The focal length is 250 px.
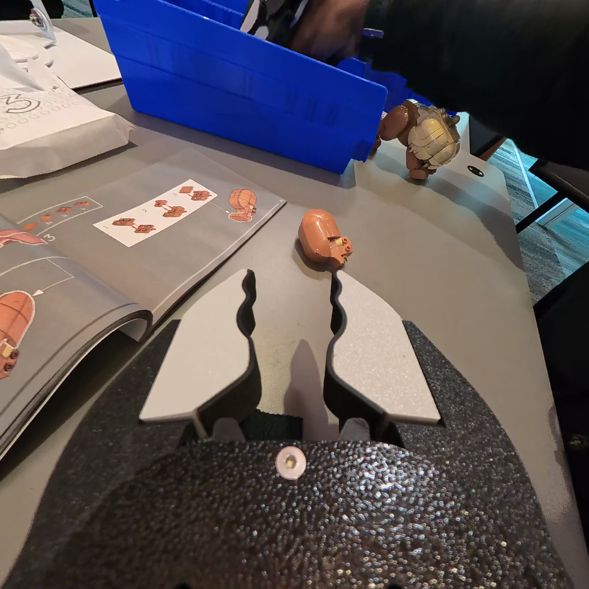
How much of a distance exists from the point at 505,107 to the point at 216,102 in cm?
33.3

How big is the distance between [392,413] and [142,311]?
0.136 meters

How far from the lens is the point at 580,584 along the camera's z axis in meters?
0.145

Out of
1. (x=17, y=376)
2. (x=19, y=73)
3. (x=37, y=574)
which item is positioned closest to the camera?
(x=37, y=574)

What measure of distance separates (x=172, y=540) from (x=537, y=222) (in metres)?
3.484

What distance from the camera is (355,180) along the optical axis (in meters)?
0.336

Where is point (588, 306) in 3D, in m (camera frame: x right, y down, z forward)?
(0.276, 0.011, 0.232)

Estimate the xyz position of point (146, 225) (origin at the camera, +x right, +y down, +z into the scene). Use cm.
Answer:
(-12.0, -5.6, 20.0)

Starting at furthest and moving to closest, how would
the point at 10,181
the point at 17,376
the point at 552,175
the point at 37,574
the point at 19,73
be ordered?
the point at 552,175, the point at 19,73, the point at 10,181, the point at 17,376, the point at 37,574

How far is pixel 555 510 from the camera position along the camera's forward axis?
0.165 m

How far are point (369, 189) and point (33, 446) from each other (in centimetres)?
37.8

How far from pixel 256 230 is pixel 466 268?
244 mm

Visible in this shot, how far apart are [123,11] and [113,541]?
1.179 feet

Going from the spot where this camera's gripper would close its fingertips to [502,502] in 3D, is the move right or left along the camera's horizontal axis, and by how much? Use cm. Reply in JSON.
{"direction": "right", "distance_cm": 4.0}

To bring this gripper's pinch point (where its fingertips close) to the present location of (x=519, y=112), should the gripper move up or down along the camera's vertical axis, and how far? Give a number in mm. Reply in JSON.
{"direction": "up", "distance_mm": 200}

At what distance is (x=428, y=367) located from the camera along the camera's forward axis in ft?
0.241

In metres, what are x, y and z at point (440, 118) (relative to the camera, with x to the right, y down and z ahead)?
(0.194, -0.233, 0.328)

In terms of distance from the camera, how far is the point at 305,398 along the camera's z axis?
0.163 meters

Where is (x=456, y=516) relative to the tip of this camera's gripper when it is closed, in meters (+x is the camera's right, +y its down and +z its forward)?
(0.028, 0.049, -0.100)

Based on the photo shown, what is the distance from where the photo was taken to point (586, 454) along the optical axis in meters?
0.184

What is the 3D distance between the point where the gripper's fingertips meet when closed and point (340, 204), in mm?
189

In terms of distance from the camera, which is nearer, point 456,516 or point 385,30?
point 456,516

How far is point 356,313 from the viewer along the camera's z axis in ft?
0.311

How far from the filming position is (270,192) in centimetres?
26.9

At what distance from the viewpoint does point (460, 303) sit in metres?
0.253

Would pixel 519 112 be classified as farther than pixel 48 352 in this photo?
Yes
